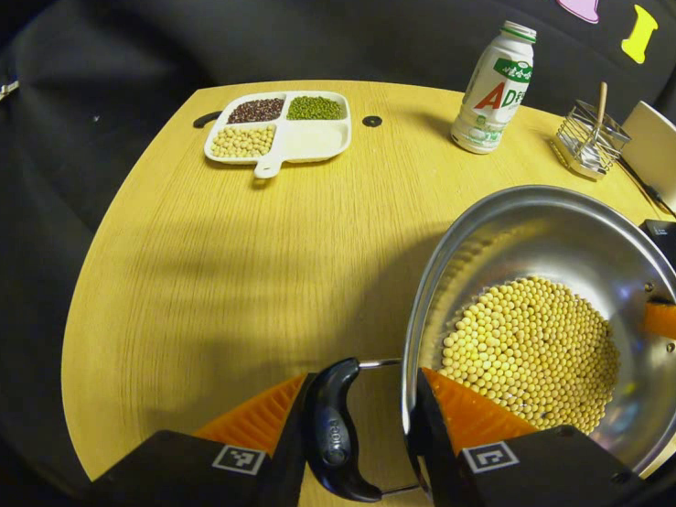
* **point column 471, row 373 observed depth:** 16.6 centimetres
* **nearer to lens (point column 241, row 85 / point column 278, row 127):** Point column 278, row 127
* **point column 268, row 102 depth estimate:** 32.3 centimetres
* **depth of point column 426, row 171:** 28.7 centimetres
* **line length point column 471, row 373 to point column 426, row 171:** 22.5 centimetres
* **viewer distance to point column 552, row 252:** 19.7 centimetres
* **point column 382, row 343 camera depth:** 18.3 centimetres
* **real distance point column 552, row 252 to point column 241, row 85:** 51.3 centimetres
